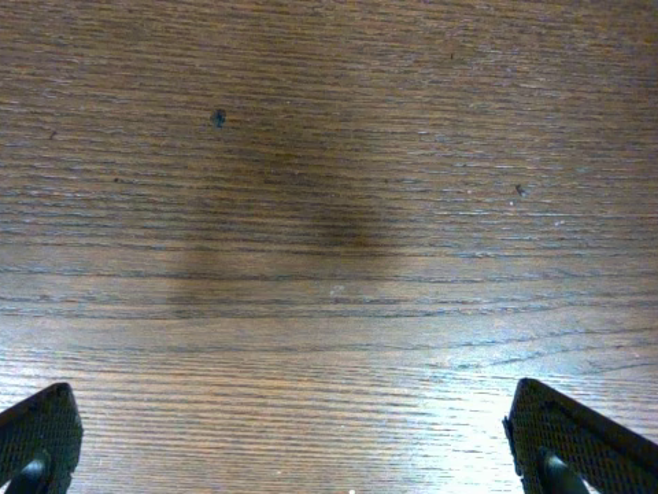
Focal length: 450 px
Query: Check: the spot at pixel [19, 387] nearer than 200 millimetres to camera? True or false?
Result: True
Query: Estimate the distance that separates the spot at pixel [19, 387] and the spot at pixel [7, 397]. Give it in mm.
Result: Around 5 millimetres
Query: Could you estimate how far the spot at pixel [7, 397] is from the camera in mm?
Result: Around 120 millimetres
